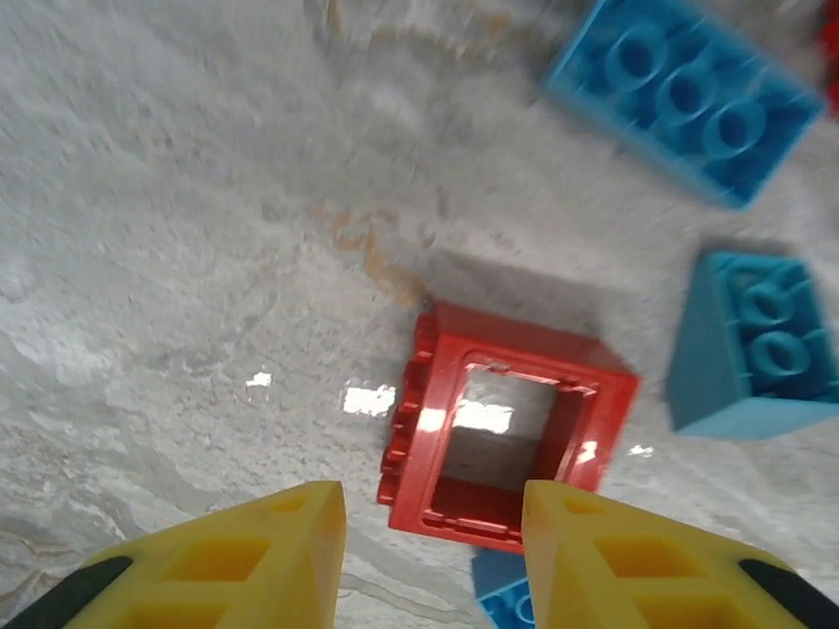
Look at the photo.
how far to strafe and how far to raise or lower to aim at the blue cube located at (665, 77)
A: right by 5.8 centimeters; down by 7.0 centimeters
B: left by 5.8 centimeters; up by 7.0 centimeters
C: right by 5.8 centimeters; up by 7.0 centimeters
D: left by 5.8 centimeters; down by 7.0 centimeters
C
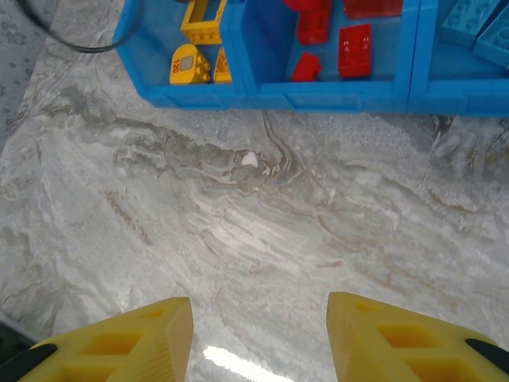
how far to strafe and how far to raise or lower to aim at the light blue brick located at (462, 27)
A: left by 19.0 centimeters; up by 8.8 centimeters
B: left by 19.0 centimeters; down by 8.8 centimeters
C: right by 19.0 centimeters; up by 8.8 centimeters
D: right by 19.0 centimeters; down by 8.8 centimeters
C
